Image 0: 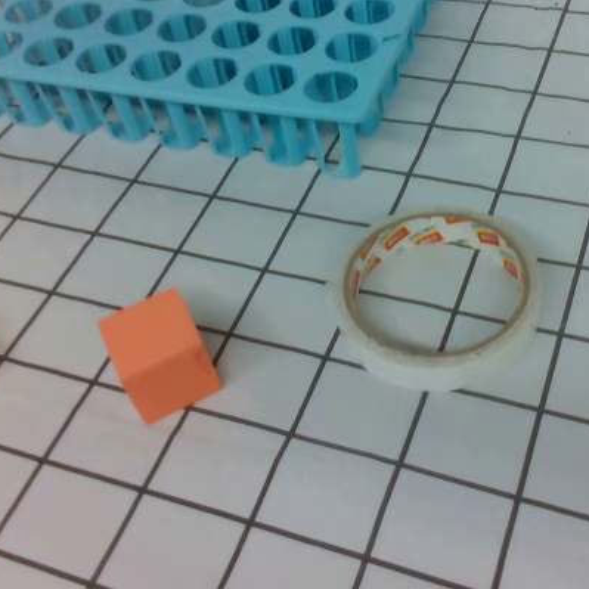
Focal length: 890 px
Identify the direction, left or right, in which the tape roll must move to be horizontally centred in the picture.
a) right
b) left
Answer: b)
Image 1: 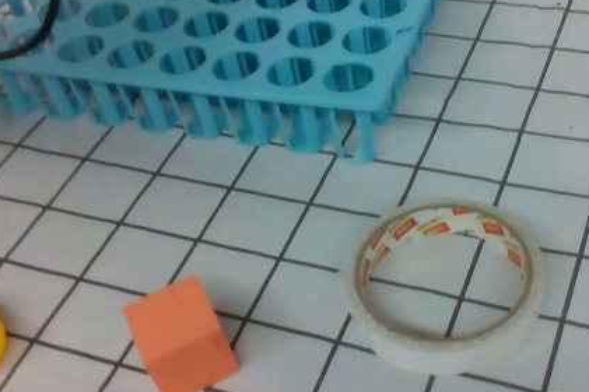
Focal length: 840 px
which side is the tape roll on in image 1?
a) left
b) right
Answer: b)
